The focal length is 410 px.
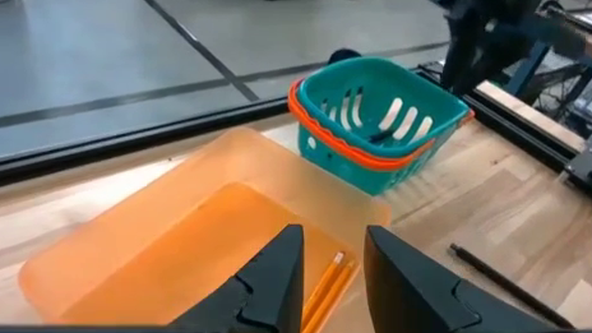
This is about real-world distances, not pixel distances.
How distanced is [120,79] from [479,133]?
6.394 feet

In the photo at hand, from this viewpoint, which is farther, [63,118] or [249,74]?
[249,74]

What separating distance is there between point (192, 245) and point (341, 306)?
0.495 feet

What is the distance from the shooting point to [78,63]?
86.42 inches

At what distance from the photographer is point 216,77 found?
238.2 centimetres

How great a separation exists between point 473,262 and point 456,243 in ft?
0.10

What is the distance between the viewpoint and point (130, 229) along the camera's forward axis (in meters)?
0.35

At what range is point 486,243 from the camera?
1.597 ft

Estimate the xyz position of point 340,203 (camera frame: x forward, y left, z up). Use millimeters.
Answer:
(418, -45, -38)

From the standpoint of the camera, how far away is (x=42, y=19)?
2468 millimetres

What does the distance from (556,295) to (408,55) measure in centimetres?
307.7

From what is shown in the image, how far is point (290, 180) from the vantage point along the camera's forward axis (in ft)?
1.45

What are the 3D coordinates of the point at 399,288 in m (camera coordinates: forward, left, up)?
(0.076, -0.019, -0.023)

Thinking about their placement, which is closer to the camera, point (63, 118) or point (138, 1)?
point (63, 118)

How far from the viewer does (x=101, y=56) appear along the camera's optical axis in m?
2.29

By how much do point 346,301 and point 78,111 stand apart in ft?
6.13

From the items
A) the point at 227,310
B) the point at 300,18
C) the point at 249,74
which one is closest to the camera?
the point at 227,310

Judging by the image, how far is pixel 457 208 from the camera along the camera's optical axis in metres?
0.53

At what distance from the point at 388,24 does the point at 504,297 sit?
3.64 m

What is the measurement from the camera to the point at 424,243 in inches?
18.27

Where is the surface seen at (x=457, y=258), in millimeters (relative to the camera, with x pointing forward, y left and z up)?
(458, -181, -103)

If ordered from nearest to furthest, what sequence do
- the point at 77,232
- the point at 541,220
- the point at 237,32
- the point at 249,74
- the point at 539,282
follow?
the point at 77,232, the point at 539,282, the point at 541,220, the point at 249,74, the point at 237,32
